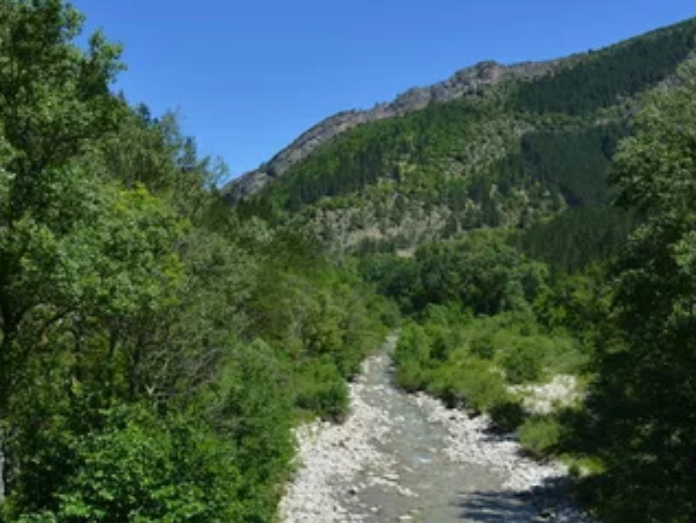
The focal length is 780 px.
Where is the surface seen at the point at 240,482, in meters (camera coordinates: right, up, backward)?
(-2.35, -4.75, -16.99)

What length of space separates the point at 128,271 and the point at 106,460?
3519 millimetres

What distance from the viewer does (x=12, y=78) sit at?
47.7 ft

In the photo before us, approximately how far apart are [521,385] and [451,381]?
5.02 metres

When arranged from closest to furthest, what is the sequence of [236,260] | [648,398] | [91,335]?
[91,335], [648,398], [236,260]

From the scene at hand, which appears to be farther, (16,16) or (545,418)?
(545,418)

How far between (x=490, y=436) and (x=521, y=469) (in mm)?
7239

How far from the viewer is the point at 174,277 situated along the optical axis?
17856 mm

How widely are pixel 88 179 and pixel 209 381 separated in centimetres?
1160

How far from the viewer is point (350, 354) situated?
203 feet

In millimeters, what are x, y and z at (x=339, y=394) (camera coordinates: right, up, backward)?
(-630, -7784, -46813)

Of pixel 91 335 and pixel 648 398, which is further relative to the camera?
pixel 648 398

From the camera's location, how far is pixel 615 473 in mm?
27348

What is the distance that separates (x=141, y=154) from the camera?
28300 mm

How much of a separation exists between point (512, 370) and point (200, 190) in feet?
105

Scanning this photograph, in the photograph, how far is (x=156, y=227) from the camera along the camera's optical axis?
1623cm

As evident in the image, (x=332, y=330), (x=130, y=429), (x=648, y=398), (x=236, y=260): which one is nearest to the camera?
(x=130, y=429)

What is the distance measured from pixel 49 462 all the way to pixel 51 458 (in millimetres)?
86

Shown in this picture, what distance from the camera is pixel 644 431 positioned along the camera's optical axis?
2374 cm

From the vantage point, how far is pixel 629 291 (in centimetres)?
2577

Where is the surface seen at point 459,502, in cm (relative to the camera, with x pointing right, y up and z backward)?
(433, -952, -3242)

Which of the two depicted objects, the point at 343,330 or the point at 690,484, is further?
the point at 343,330

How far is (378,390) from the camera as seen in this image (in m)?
62.1
